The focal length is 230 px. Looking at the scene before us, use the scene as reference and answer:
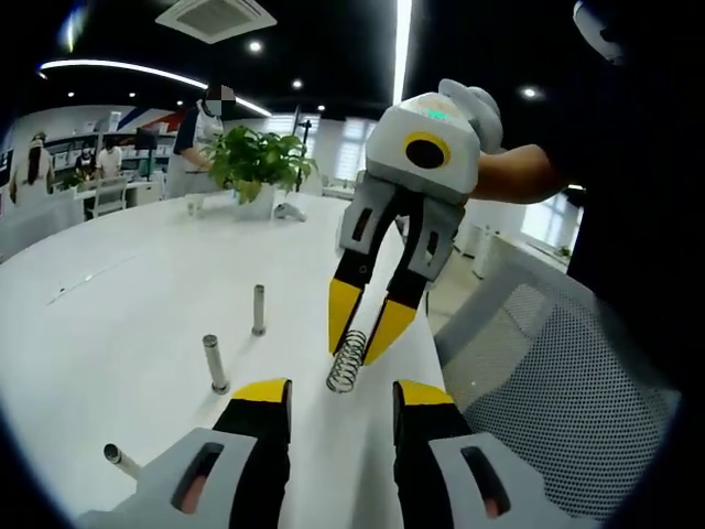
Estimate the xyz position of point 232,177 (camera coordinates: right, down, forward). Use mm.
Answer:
(-371, -307, 643)

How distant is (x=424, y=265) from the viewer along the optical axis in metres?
0.147

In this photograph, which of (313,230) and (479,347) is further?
(313,230)

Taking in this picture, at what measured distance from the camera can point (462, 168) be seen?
0.115m

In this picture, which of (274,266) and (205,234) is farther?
(205,234)

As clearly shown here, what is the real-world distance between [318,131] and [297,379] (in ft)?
17.554

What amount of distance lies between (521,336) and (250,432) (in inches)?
10.53

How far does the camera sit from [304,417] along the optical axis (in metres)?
0.161

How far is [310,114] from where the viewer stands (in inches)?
168.01

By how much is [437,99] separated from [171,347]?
309 millimetres

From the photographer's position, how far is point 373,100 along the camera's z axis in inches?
139.52

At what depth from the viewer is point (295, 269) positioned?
424 millimetres

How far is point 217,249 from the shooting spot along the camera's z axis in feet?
1.452

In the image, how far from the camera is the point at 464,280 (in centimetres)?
306.9

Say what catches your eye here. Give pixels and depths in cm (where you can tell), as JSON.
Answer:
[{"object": "potted plant", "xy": [255, 163], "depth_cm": 64.9}, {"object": "mesh chair", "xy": [541, 374]}]

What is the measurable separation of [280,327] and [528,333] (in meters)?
0.287

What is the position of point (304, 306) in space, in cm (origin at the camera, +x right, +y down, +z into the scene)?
(-6.0, 4.7, 31.6)

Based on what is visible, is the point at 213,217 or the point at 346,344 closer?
the point at 346,344
